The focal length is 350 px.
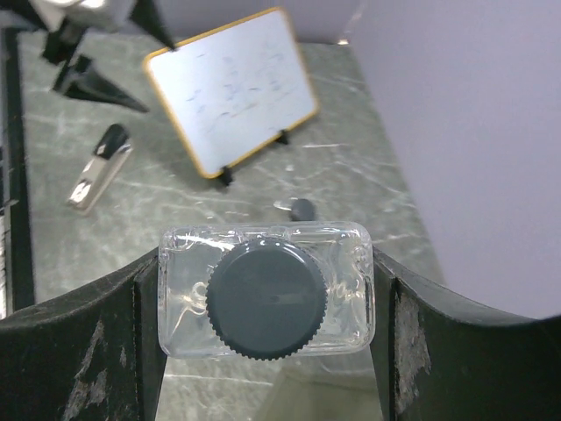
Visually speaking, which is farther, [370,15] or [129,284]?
[370,15]

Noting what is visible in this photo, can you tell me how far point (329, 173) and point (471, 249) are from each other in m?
0.308

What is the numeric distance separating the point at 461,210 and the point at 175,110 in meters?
0.545

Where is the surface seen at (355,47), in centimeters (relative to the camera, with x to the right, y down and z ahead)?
(17.4, -40.8, 87.3)

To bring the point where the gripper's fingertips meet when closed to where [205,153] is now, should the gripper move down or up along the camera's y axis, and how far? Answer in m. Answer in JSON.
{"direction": "up", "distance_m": 0.108}

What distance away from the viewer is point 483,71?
1.890 ft

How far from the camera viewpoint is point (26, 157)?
0.536 m

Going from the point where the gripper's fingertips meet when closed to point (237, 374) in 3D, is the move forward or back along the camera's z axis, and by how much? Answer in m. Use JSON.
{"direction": "forward", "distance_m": 0.371}

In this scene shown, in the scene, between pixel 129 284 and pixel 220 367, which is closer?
pixel 129 284

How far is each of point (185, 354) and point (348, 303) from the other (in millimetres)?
55

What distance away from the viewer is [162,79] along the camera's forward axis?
20.62 inches

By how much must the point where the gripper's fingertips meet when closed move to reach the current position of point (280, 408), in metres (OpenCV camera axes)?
(-0.005, 0.256, 0.317)

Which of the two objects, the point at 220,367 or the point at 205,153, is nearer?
the point at 220,367

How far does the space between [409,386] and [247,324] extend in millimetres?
44

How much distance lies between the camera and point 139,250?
0.539 m

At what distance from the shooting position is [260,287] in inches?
3.72

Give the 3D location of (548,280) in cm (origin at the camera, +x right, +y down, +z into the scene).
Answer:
(40.5, 11.2, 52.8)

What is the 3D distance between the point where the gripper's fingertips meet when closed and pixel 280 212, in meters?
0.493

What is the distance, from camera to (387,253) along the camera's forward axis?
27.07 inches

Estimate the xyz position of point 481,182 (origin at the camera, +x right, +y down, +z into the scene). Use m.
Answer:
(0.346, -0.045, 0.608)

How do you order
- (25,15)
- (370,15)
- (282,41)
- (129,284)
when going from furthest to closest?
1. (370,15)
2. (282,41)
3. (25,15)
4. (129,284)

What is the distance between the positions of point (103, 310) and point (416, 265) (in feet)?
2.285

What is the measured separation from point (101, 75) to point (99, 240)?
1.022ft

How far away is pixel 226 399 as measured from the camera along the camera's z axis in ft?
1.650

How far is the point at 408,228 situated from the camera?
0.726 metres

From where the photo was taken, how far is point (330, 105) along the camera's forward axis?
2.563 ft

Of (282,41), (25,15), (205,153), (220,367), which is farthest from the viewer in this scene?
(282,41)
